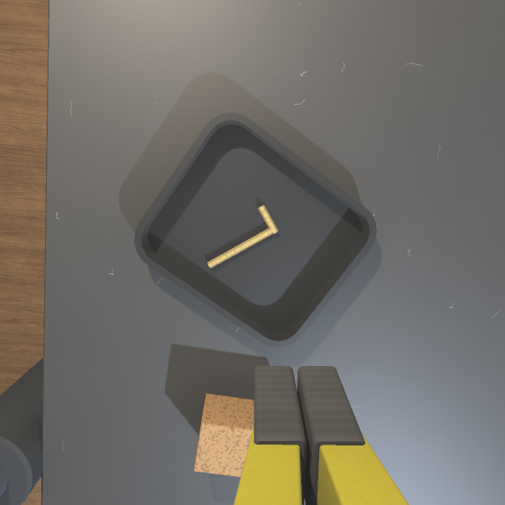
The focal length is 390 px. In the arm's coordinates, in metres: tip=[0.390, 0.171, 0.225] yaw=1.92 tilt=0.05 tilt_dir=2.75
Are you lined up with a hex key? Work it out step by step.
Hex key: pixel (249, 242)
Spot straight below the gripper: (257, 244)
Gap right in the image ≈ -0.008 m
Gap up in the image ≈ 0.003 m
Image right, in the arm's axes = (cos(yaw), sin(yaw)) = (cos(1.92), sin(1.92)) = (-0.342, 0.940)
Image up, in the arm's axes = (-sin(yaw), cos(yaw)) = (-0.940, -0.342)
Move = gap right · image right + gap up · image up = -0.008 · (-0.342, 0.940) + 0.003 · (-0.940, -0.342) = (0.000, -0.009) m
Goal = tip + move = (0.390, 0.171) + (0.000, -0.009) = (0.390, 0.162) m
Distance to move = √(0.000² + (-0.009)²) = 0.009 m
Lined up (within 0.02 m)? 0.009 < 0.02, so yes
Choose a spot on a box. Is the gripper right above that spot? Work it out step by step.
Box: pixel (224, 435)
Spot straight below the gripper: (257, 244)
Gap right in the image ≈ -0.028 m
Gap up in the image ≈ -0.156 m
Image right, in the arm's axes = (cos(yaw), sin(yaw)) = (cos(1.92), sin(1.92)) = (-0.342, 0.940)
Image up, in the arm's axes = (-sin(yaw), cos(yaw)) = (-0.940, -0.342)
Move = gap right · image right + gap up · image up = -0.028 · (-0.342, 0.940) + (-0.156) · (-0.940, -0.342) = (0.156, 0.027) m
Goal = tip + move = (0.390, 0.171) + (0.156, 0.027) = (0.546, 0.198) m
Distance to move = √(0.156² + 0.027²) = 0.158 m
Lined up (within 0.02 m)? 0.158 ≥ 0.02, so no
